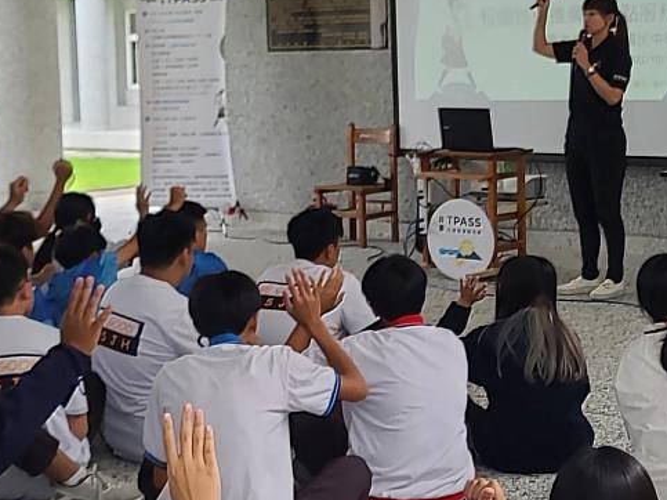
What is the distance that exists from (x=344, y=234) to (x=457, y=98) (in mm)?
1152

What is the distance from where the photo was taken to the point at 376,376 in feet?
11.5

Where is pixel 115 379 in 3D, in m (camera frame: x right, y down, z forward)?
(-0.66, 0.39, 4.21)

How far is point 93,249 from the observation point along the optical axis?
15.1 ft

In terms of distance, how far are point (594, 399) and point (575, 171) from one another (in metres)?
2.15

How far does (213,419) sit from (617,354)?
109 inches

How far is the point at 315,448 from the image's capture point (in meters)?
3.81

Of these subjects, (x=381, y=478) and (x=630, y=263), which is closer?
(x=381, y=478)

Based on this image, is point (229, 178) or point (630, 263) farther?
point (229, 178)

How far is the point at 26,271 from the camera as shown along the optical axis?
3861 mm

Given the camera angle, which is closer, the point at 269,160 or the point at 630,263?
the point at 630,263

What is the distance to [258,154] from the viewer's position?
960 centimetres

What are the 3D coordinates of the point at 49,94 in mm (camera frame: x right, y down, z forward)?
(-2279, -1245, 11148)

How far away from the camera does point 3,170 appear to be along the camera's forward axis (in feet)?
36.8

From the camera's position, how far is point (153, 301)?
160 inches

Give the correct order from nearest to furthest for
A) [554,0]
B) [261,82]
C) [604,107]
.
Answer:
[604,107]
[554,0]
[261,82]

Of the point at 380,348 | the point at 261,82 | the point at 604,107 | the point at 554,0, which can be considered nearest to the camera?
the point at 380,348

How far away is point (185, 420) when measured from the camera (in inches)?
60.7

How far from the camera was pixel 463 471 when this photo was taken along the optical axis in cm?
361

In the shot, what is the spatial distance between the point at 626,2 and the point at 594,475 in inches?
239

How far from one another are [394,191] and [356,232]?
1.29ft

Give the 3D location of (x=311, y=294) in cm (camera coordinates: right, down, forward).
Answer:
(-5, 10, 316)

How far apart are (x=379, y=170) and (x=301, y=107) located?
0.79 meters
